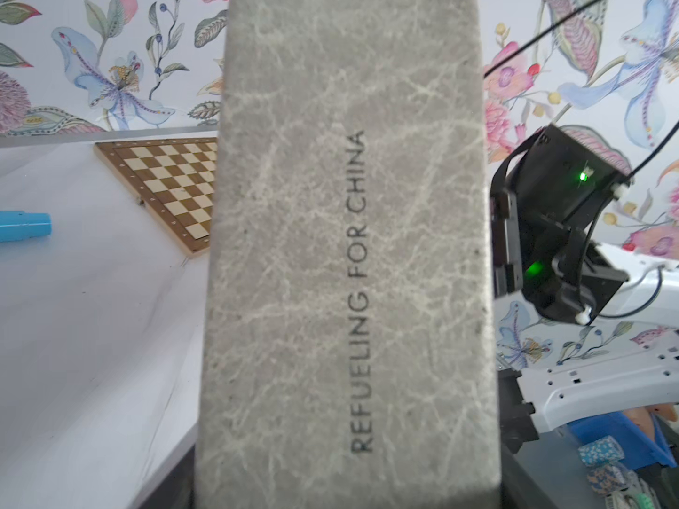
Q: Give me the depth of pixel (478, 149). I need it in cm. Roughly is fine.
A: Somewhere near 7 cm.
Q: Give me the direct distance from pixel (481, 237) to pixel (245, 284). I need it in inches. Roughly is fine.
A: Estimated: 2 in.
